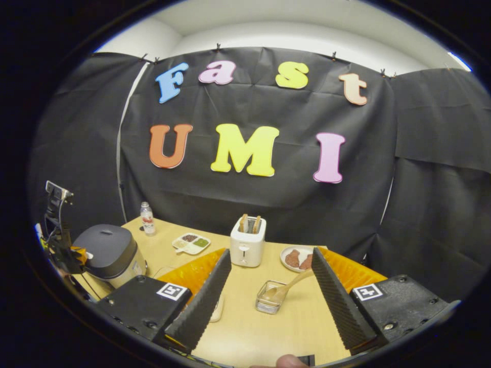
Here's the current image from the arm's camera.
Prompt: Compared with the left side of the image, does the right side show less or more of the bottle seen at 147,217?
Response: less

Prompt: Suppose the bottle seen at 147,217 is to be moved into the white toaster's column of the photo. Is the needed shift toward the right?
Response: yes

